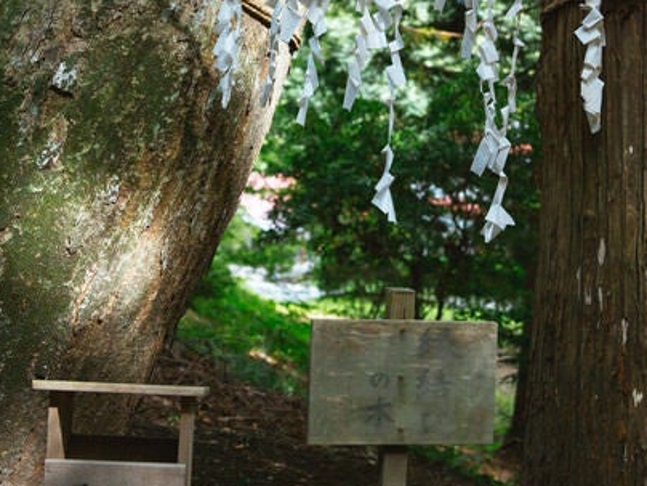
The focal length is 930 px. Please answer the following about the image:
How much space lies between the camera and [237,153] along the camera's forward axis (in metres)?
3.84

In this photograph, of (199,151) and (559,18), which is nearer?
(559,18)

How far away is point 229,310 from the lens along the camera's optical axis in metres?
10.9

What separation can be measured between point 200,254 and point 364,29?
136 cm

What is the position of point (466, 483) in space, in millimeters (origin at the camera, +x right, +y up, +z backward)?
(930, -1553, -6140)

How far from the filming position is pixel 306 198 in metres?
7.00

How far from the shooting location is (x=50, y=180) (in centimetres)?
336

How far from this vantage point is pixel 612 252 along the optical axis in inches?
105

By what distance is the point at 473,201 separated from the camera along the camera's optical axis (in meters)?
6.83

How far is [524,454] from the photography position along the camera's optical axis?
2961mm

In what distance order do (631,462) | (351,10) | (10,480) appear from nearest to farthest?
(631,462) → (10,480) → (351,10)

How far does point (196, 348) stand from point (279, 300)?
19.6 feet

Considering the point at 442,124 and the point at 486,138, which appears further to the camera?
the point at 442,124

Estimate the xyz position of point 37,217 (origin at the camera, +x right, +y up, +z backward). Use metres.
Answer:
(-1.02, 0.09, -3.33)

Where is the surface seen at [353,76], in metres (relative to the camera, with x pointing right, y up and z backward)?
(0.09, 0.51, -2.85)

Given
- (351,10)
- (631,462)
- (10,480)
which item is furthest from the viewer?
(351,10)

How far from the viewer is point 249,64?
3792 mm

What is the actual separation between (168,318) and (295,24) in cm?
140

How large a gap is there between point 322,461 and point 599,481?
3.20 meters

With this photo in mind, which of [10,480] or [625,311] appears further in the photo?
[10,480]

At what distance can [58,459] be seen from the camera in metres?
2.55

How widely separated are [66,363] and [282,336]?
7113mm

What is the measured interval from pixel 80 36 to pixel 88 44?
42mm
